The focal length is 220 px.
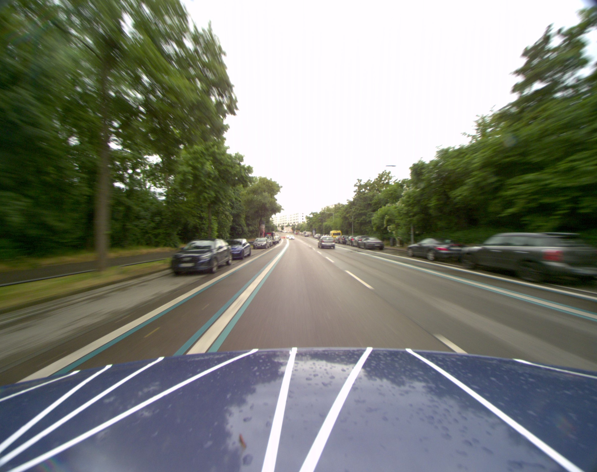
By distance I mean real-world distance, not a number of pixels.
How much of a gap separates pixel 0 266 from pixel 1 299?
246 inches

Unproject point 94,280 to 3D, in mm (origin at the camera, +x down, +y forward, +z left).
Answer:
(1511, 7421, 6928)

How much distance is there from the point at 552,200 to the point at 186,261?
51.2 ft

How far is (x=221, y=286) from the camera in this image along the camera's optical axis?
24.8 ft

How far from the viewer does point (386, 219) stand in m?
22.9

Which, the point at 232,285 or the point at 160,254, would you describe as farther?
the point at 160,254

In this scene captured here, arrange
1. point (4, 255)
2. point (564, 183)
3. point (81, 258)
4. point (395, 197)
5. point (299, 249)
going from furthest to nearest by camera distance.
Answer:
point (395, 197) → point (299, 249) → point (81, 258) → point (564, 183) → point (4, 255)

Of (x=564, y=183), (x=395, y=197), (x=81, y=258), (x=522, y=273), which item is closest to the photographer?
(x=522, y=273)

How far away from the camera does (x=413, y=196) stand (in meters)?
18.0

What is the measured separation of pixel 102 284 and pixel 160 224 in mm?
18424

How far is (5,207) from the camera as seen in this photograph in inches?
327

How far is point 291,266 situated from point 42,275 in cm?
1054

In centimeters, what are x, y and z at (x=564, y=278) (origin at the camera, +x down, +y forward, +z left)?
(121, 646, -758)

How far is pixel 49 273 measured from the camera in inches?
370

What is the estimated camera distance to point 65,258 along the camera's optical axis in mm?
11635

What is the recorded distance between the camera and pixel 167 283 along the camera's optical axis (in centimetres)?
834

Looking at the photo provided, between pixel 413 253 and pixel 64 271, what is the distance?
18.9 metres

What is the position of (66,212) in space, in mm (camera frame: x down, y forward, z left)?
(-1249, 11576, 12338)

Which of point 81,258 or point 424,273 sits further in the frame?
point 81,258

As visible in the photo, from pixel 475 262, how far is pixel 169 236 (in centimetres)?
2387

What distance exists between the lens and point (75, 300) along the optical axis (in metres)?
5.94

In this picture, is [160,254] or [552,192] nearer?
[552,192]

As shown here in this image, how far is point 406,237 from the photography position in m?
23.3
